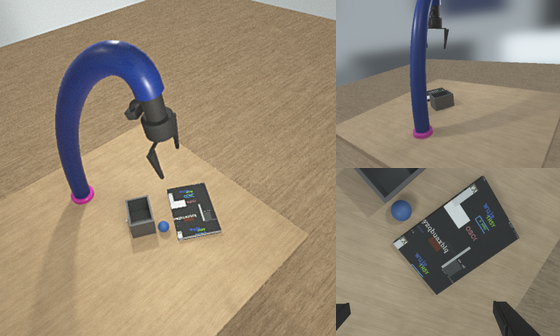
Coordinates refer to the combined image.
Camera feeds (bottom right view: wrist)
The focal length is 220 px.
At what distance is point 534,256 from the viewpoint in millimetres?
515

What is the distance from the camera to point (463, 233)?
45.7 centimetres

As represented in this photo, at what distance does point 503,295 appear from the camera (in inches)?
21.08

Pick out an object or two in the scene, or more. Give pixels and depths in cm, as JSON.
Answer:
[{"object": "ball", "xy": [401, 210], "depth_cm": 40.4}, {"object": "book", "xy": [457, 236], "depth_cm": 45.7}, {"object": "bin", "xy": [390, 168], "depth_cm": 41.4}]

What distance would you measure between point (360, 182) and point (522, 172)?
1.047 ft

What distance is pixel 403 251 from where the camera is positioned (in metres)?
0.450

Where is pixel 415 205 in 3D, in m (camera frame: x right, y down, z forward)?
(-0.066, -0.093, 0.443)

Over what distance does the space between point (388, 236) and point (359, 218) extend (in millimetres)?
67

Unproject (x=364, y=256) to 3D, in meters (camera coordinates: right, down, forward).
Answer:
(-0.176, 0.009, 0.460)

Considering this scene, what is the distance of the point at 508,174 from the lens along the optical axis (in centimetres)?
45.1

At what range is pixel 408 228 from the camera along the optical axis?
455 mm

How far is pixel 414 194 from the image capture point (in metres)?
0.437

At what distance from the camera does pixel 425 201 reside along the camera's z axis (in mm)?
444
